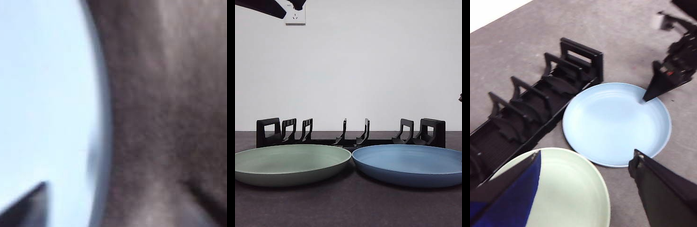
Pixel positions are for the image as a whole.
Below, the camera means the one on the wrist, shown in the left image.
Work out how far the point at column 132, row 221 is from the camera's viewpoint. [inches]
6.1 in.
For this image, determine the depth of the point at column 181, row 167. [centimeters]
14.5 cm.
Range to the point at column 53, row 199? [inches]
6.5 in.
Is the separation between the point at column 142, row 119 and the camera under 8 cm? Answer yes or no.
No.
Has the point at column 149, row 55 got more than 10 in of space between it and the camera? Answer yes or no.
No.
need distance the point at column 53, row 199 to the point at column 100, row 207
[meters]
0.020 m.
